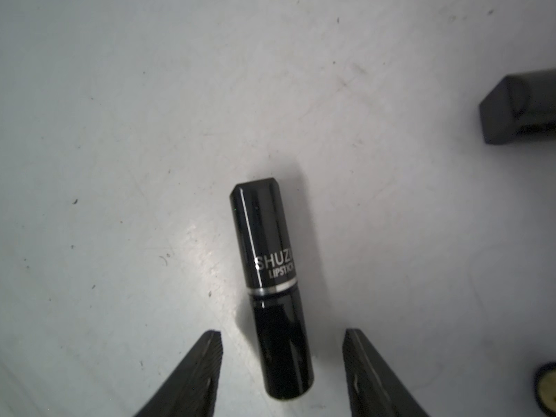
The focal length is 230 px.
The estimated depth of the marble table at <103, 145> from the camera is 12.3 cm.
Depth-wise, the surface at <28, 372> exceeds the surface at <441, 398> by 5.3 cm.
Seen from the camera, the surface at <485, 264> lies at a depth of 8.4 cm.
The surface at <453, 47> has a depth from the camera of 8.4 cm.
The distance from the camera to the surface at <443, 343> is 8.8 cm.
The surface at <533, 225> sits 8.0 cm from the camera.
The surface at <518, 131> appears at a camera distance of 7.1 cm.
